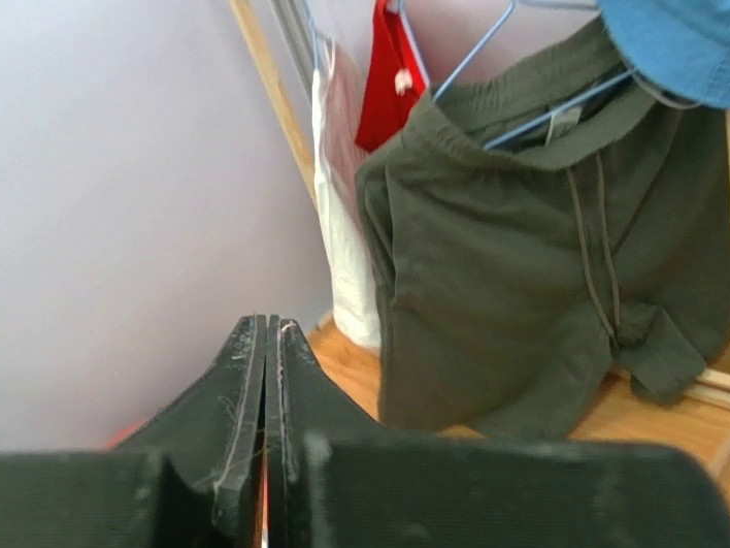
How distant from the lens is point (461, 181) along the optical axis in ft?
2.162

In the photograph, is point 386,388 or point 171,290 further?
point 171,290

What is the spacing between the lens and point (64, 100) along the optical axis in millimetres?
833

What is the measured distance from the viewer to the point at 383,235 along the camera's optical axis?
671 millimetres

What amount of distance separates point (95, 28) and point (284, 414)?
904 mm

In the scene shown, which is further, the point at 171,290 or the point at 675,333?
the point at 171,290

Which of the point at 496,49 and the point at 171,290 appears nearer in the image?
the point at 496,49

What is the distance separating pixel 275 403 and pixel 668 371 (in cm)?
79.0

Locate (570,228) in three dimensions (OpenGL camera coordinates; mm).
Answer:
(206, 47, -718)

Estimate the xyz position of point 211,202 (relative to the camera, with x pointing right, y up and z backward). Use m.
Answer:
(-0.244, 0.113, -1.030)

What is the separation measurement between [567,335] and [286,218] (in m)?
0.527

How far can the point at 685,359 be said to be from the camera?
797 millimetres

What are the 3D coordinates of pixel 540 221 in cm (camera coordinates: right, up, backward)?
(17.4, 5.4, -70.6)

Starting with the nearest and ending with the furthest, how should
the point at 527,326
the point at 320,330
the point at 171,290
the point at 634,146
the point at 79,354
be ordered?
the point at 634,146
the point at 527,326
the point at 79,354
the point at 171,290
the point at 320,330

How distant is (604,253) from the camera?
2.427ft

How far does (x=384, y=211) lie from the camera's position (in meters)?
0.657

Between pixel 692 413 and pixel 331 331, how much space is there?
535mm

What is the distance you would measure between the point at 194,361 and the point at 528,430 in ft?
1.704

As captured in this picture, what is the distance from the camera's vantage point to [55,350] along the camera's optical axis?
89.0cm

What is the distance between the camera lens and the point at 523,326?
0.772 meters

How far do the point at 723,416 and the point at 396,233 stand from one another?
0.436 m

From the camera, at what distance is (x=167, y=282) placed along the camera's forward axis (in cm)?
99.8

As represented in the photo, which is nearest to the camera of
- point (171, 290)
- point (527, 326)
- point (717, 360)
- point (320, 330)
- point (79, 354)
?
point (527, 326)
